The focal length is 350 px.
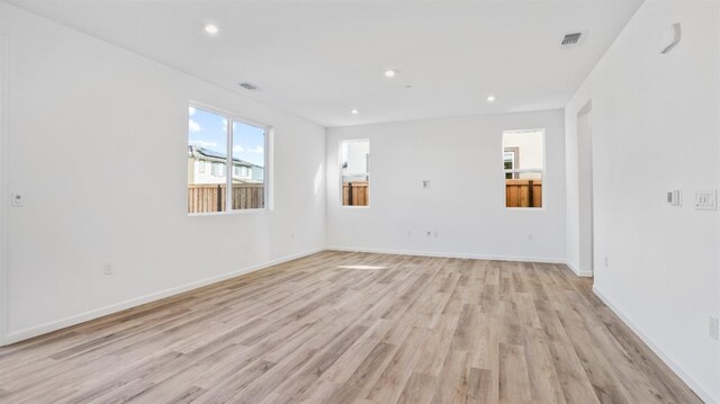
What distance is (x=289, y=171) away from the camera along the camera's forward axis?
6250mm

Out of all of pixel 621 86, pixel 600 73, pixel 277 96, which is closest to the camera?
pixel 621 86

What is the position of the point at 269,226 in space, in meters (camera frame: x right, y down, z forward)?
(-1.48, 0.40, 5.71)

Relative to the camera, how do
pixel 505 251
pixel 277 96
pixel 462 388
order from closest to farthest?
pixel 462 388 < pixel 277 96 < pixel 505 251

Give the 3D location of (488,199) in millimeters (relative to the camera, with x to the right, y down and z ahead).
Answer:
(2329, -41, 6344)

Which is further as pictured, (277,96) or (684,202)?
(277,96)

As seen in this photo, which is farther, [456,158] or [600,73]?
[456,158]

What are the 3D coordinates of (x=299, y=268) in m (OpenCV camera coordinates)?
(-0.95, 1.05, 5.56)

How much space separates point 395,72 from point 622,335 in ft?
11.1

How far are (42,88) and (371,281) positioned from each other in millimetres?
3880

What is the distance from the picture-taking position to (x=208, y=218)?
14.9 feet

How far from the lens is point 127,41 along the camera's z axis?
10.9 ft

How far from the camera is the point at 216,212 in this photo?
15.7 ft

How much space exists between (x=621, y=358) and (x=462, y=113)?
4.65m

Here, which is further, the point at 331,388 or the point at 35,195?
the point at 35,195

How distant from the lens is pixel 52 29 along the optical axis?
296 cm

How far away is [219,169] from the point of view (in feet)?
15.8

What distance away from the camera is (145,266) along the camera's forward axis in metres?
3.72

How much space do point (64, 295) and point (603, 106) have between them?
5384mm

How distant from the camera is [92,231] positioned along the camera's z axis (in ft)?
10.7

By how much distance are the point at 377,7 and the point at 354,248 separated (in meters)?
5.26

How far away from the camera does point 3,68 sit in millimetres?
2668

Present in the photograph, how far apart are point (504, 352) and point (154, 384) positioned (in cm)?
231
